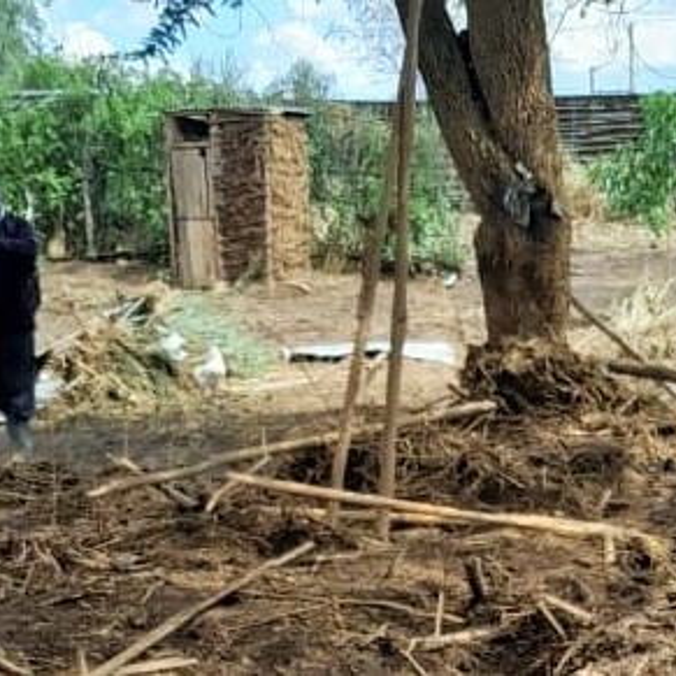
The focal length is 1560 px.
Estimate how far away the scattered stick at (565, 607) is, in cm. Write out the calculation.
Opposite edges: (541, 593), (594, 622)
True size ≈ 16.4 cm
Size in pixels = √((594 - 541)² + (622 - 593)²) = 60 px
Depth = focal length · true size / size in pixels = 1560 · 16.4 / 60 = 426.4 cm
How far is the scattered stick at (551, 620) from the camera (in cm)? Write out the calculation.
Opposite edges: (537, 601), (566, 640)
True size ≈ 13.0 cm
Size in pixels = √((566 - 537)² + (640 - 601)²) = 49 px
Depth = focal length · true size / size in pixels = 1560 · 13.0 / 49 = 413.9 cm
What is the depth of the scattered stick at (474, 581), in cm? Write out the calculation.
Opposite edges: (472, 556), (480, 604)
True size ≈ 13.8 cm
Size in pixels = √((480 - 472)² + (604 - 556)²) = 49 px
Depth = focal length · true size / size in pixels = 1560 · 13.8 / 49 = 439.3 cm
